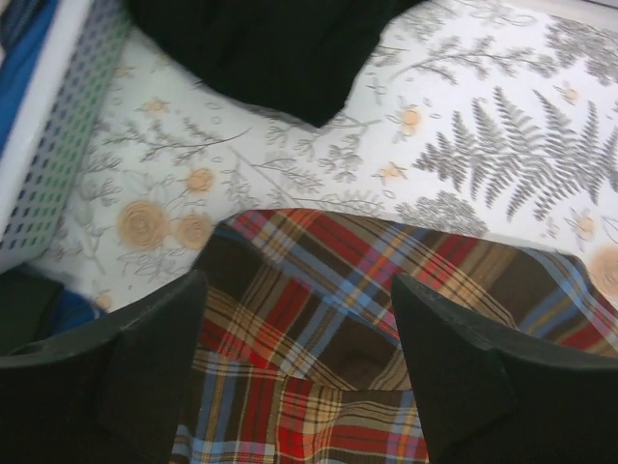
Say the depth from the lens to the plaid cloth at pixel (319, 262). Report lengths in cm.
25.5
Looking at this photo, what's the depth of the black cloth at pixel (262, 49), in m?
0.251
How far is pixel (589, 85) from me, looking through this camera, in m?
0.286
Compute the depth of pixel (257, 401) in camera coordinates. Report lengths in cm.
26.2
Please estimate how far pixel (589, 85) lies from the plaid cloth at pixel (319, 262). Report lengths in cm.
24.9
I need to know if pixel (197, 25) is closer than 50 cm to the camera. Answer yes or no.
Yes.
